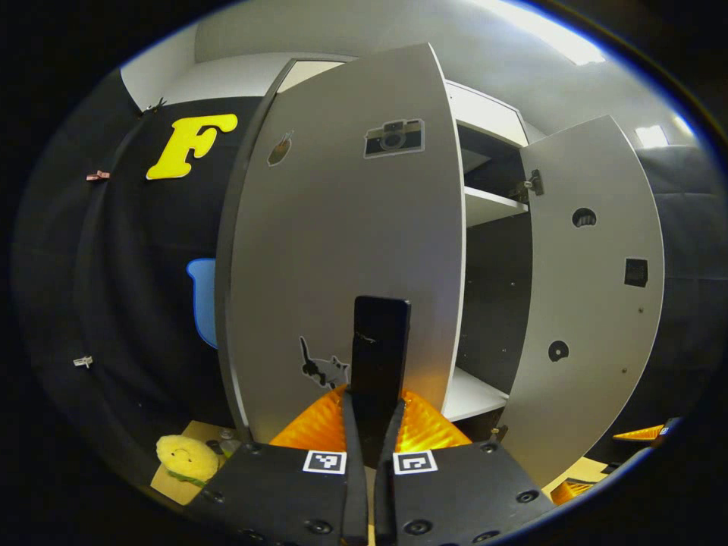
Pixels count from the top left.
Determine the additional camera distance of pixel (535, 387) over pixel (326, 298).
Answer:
~109 millimeters
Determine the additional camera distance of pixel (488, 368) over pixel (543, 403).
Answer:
~182 millimeters
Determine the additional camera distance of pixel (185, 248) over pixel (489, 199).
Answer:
~120 millimeters
